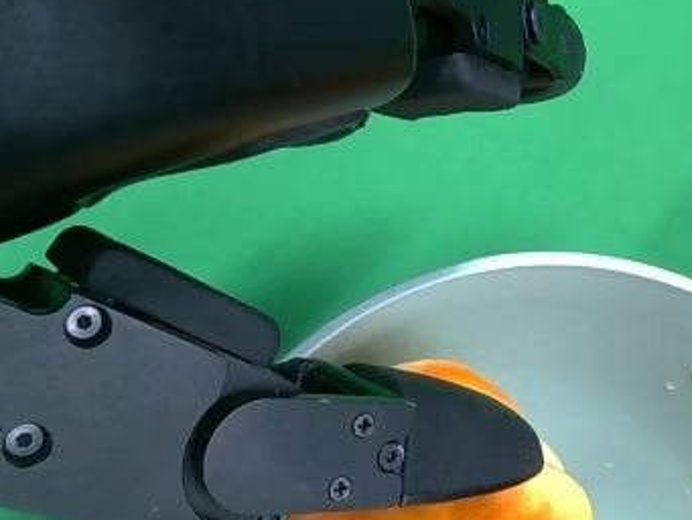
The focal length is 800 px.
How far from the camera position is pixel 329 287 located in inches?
11.43

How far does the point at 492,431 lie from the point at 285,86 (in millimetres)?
81

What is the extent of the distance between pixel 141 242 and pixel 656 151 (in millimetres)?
212

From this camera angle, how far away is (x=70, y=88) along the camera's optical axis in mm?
71

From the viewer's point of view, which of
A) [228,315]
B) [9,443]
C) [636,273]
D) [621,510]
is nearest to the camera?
[9,443]

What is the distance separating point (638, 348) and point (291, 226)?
131mm

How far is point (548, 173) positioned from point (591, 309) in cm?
10.3

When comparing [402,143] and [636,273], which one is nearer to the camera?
[636,273]

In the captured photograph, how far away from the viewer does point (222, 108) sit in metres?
0.081

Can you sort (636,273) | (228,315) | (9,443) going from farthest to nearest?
(636,273) → (228,315) → (9,443)

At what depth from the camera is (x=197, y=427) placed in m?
0.114

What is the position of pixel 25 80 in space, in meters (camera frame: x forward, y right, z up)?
(0.069, -0.026, 0.015)

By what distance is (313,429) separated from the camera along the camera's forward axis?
11.9 centimetres

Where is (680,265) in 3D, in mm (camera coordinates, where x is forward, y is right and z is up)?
(311, 136, -2)

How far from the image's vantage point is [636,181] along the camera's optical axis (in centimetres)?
32.3

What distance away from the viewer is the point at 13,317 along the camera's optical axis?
98 mm

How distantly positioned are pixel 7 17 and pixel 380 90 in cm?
4.4

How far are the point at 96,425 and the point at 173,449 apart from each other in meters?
0.011

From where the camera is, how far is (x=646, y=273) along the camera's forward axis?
0.721 feet

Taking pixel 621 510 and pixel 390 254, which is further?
pixel 390 254

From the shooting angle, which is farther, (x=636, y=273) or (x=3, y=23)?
(x=636, y=273)

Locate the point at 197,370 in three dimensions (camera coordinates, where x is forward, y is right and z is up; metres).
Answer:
(0.111, -0.020, -0.015)

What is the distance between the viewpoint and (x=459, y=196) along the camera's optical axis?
31.1 cm
